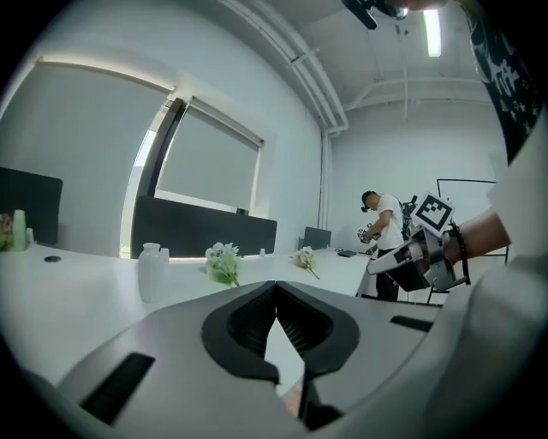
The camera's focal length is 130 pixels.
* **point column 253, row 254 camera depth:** 769 millimeters
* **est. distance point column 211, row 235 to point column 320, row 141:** 2145 millimeters
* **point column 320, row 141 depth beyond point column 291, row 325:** 1771 millimeters
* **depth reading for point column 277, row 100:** 1033 millimeters
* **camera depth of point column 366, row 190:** 1639 millimeters
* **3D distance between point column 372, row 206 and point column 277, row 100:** 1510 millimeters
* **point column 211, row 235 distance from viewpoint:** 576 millimeters
